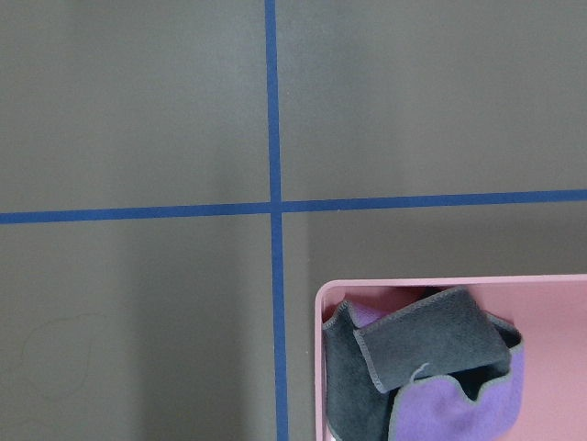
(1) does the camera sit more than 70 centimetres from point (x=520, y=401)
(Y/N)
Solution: N.
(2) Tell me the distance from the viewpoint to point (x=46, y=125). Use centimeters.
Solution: Around 39.9 centimetres.
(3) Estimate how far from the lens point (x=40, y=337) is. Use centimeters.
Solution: Around 37.6 centimetres.
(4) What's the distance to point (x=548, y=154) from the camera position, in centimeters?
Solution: Around 39.3 centimetres.
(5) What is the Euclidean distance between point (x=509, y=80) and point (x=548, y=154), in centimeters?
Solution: Around 7.9 centimetres.
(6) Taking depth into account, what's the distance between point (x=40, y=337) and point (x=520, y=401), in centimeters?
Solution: Around 42.3 centimetres.
